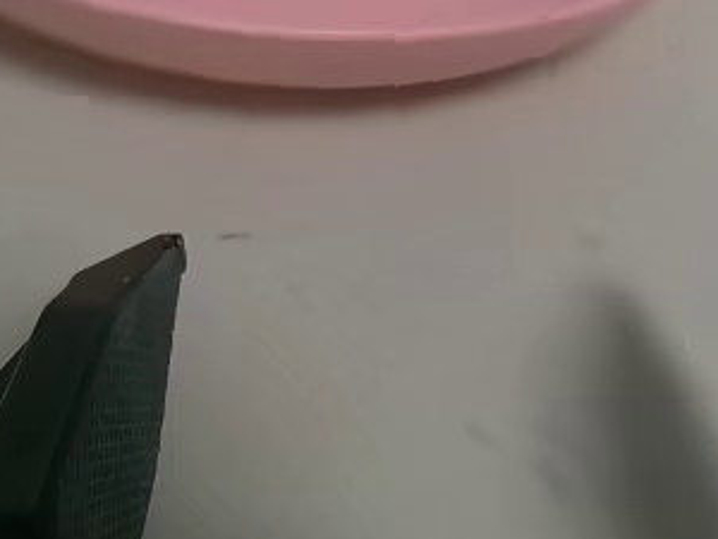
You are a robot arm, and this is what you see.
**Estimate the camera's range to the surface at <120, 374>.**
Around 10.0 centimeters

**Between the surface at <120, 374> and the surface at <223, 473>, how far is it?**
Around 4.3 centimeters

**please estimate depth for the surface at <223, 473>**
Around 13.8 centimeters

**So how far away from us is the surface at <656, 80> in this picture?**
Around 20.0 centimeters

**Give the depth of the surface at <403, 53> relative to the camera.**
Around 16.9 centimeters

